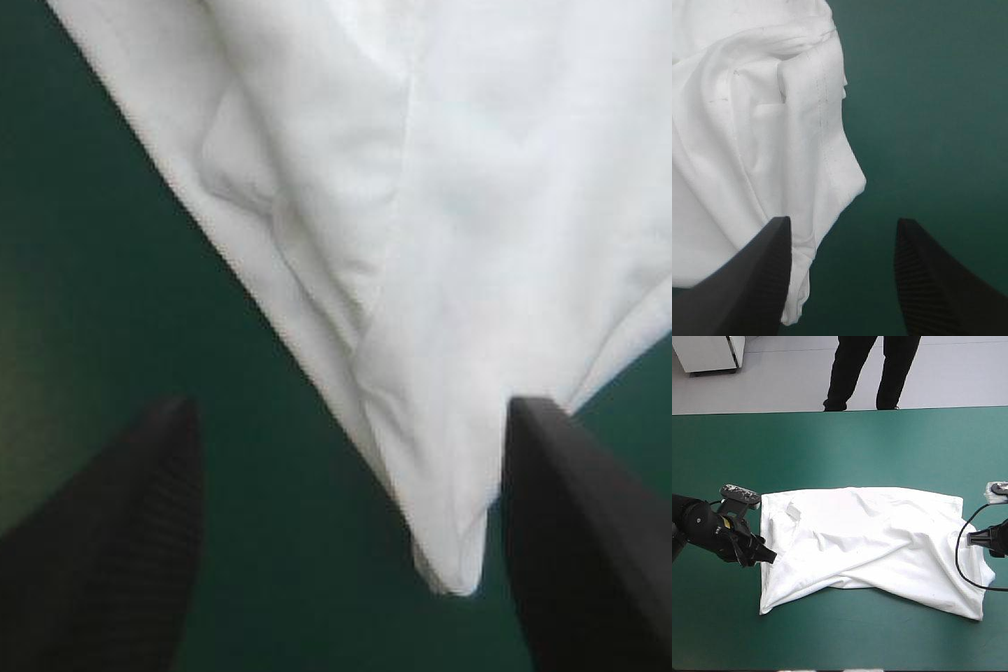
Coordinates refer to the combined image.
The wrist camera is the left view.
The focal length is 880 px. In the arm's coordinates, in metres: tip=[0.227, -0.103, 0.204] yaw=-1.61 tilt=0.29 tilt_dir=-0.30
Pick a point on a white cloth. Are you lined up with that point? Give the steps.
White cloth: at (500, 115)
Where the gripper would land: (319, 306)
Error right in the picture ≈ 0.053 m
Error up in the picture ≈ 0.052 m
Picture right, in the arm's axes = (cos(yaw), sin(yaw)) = (cos(-1.61), sin(-1.61)) = (-0.039, -0.999)
Picture up, in the arm's axes = (-sin(yaw), cos(yaw)) = (0.999, -0.039)
Move = error right · picture right + error up · picture up = 0.053 · (-0.039, -0.999) + 0.052 · (0.999, -0.039) = (0.050, -0.055) m
Target = tip + move = (0.227, -0.103) + (0.050, -0.055) = (0.277, -0.158) m
Length of the move = √(0.050² + (-0.055)²) = 0.074 m
Lined up (within 0.02 m)? 0.074 ≥ 0.02, so no
